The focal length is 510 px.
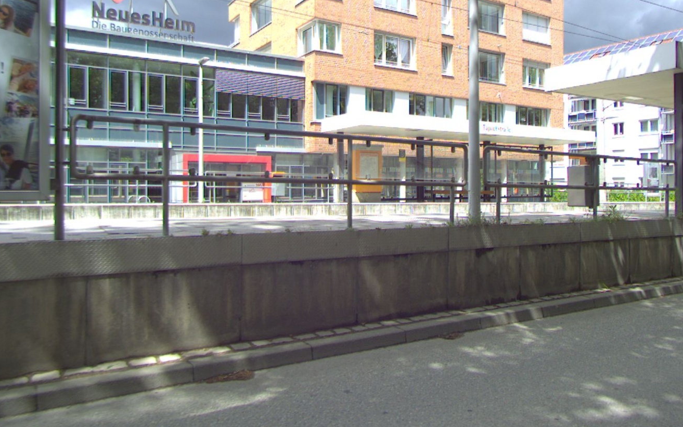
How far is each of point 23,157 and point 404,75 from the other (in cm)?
2409

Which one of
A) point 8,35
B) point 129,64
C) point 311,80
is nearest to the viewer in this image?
point 8,35

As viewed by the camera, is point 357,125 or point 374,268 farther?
point 357,125

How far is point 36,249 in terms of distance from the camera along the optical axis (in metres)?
3.50

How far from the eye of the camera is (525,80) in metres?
31.8

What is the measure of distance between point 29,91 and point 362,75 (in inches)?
869

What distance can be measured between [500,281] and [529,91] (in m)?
28.3

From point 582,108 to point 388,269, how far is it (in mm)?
56886

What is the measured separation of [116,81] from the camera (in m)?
23.8

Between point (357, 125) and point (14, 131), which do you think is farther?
point (357, 125)

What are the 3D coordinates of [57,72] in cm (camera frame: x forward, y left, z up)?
(365, 210, 100)

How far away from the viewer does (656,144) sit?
167 feet

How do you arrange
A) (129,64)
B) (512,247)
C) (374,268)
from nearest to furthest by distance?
(374,268)
(512,247)
(129,64)

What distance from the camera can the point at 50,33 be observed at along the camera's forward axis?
3642mm

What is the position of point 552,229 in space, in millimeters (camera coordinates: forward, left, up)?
(6587, -2650, -186)

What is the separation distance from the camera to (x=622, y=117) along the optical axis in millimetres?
53207

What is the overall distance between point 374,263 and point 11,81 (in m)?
3.41

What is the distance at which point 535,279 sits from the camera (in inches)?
256

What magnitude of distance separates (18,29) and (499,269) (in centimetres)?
528

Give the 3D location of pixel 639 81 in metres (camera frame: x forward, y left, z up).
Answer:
(9.33, -5.37, 2.29)

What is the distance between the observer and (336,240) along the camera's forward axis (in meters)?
4.89

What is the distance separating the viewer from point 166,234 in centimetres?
432

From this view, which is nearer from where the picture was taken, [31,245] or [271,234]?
[31,245]
